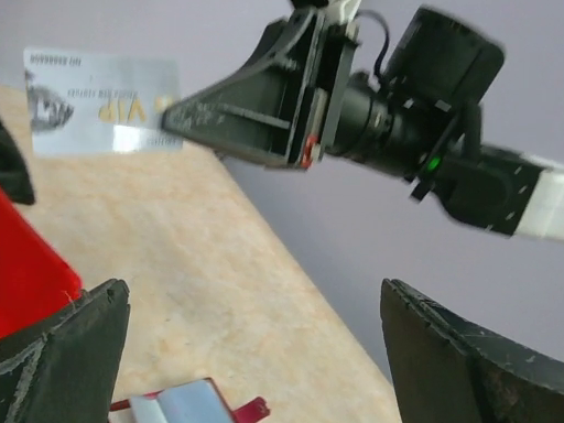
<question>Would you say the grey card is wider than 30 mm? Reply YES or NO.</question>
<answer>YES</answer>
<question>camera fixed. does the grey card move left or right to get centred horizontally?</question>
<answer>Right</answer>
